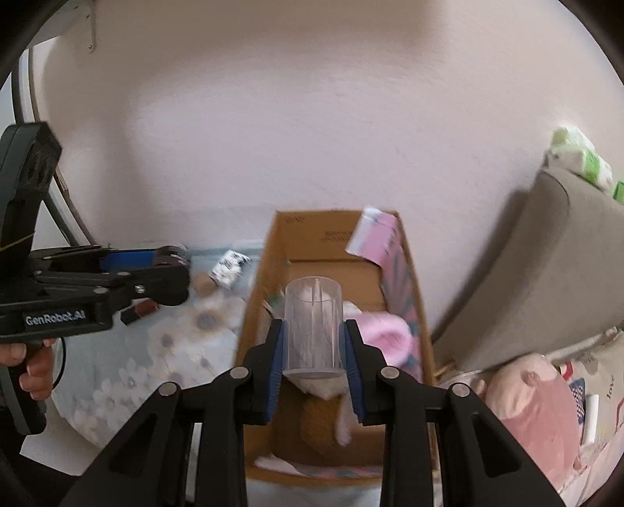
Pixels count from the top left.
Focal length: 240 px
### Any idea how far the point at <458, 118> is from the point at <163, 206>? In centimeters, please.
45.7

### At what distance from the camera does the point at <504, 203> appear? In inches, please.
10.6

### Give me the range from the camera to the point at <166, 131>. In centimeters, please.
24.7

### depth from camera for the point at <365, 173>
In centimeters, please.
28.1

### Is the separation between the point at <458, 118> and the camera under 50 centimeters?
Yes

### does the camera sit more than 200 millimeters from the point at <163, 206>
Yes

